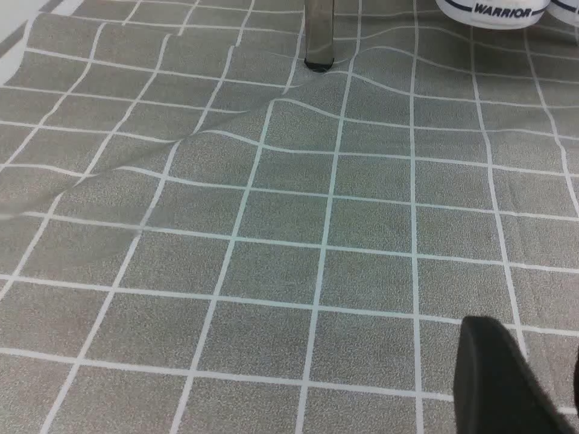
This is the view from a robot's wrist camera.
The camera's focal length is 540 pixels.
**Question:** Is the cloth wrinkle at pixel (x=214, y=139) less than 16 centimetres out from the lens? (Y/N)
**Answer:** N

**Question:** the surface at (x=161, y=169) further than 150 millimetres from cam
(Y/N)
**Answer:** Y

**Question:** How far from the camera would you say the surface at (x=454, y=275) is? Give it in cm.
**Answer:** 26.9 centimetres

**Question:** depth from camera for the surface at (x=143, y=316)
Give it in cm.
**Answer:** 25.5 centimetres

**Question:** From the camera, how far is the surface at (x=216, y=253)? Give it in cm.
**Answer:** 28.2 centimetres

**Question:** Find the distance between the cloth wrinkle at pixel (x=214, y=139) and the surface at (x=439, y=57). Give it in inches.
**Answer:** 7.6 inches

